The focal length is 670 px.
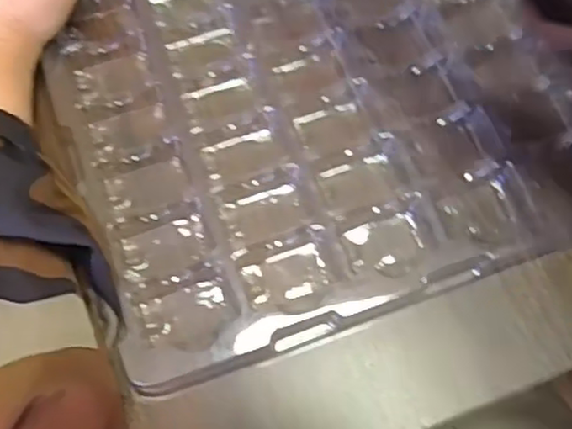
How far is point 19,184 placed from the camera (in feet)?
0.805

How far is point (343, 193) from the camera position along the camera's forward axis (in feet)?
1.012

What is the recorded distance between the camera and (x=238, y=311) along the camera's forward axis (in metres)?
0.284

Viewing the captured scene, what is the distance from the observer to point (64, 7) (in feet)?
0.978

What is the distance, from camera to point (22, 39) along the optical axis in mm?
286

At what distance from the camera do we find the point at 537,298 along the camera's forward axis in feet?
0.986

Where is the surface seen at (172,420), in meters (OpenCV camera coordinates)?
(-0.045, 0.082, 0.275)

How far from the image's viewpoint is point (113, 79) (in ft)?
1.052

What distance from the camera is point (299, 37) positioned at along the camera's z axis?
33.2cm

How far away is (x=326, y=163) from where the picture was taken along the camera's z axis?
0.970 feet

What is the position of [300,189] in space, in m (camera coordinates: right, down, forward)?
(0.007, -0.012, 0.300)
